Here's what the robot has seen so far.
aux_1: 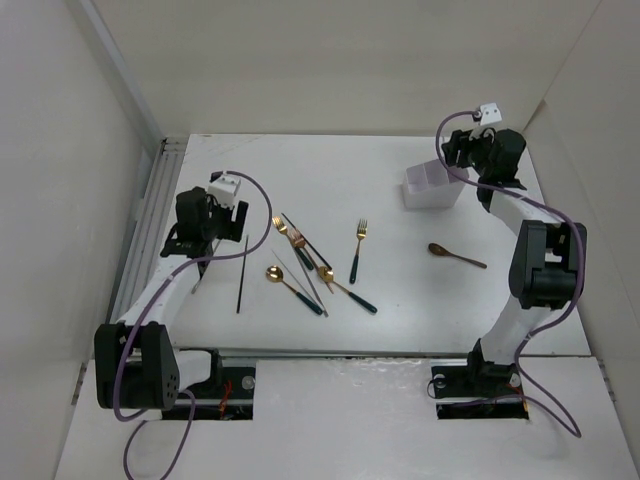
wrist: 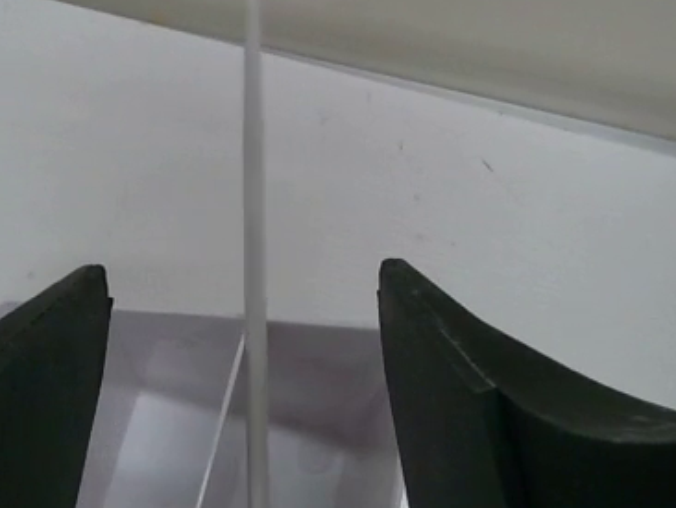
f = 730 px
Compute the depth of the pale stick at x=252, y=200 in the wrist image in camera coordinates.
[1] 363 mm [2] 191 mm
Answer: 1
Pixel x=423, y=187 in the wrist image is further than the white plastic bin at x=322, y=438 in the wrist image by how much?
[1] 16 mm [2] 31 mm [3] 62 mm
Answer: 3
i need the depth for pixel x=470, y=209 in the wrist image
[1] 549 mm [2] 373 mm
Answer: 2
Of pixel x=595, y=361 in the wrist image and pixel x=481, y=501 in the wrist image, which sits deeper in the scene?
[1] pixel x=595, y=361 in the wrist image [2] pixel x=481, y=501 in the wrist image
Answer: 1
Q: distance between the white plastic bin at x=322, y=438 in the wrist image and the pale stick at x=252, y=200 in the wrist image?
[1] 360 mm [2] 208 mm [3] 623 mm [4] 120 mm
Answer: 4
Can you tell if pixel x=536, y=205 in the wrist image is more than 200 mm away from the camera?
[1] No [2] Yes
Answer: 2
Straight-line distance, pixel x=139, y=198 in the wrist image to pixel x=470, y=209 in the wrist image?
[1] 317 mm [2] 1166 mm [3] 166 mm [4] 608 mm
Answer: 3
